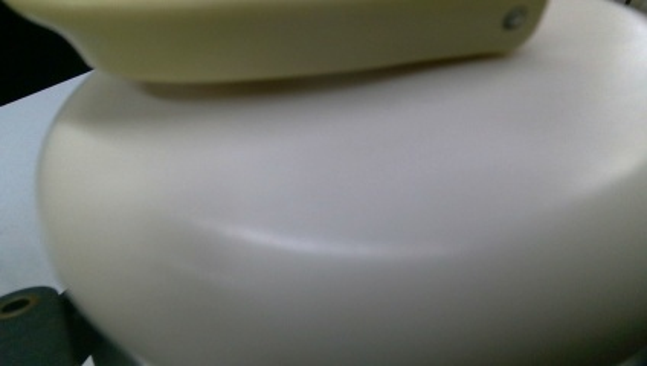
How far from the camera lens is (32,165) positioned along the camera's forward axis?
0.769ft

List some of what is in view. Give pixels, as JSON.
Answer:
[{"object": "cream lid", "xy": [366, 229]}]

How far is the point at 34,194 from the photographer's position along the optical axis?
210 mm

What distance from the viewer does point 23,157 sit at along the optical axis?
0.243 metres

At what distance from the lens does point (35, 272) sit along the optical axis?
0.164m

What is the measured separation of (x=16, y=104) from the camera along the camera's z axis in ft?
1.027

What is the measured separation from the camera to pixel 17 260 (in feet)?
0.562
